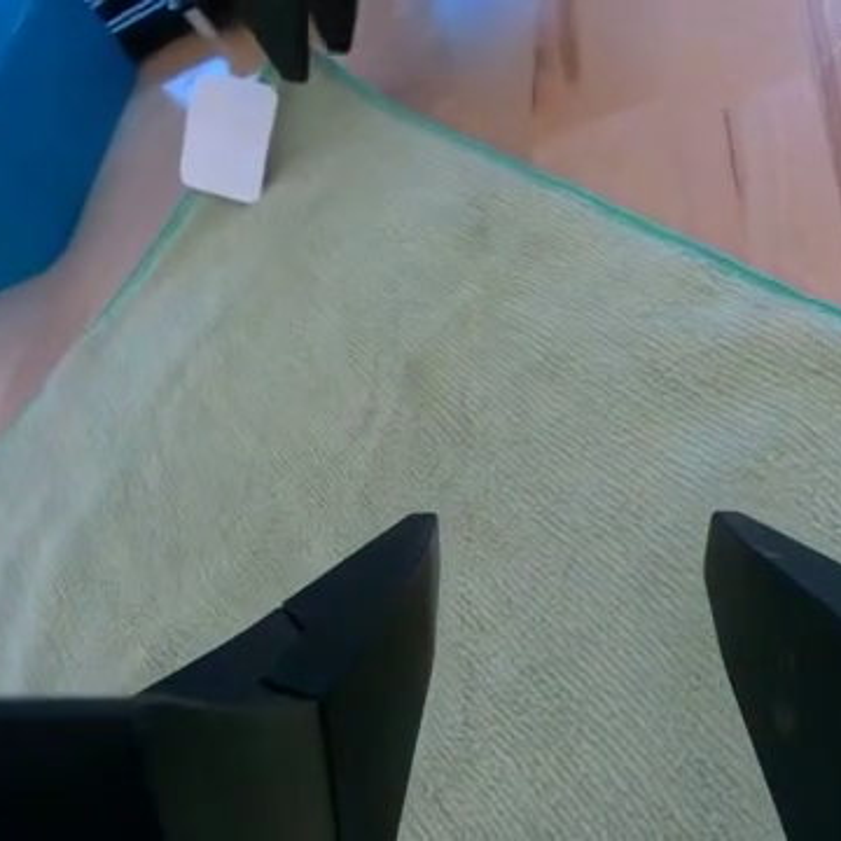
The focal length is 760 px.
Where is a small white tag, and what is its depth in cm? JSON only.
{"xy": [232, 103], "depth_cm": 33.2}
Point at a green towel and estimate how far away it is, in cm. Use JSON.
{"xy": [409, 339], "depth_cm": 25.1}
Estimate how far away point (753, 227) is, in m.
0.210
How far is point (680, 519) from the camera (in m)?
0.180
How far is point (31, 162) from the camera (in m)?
0.394
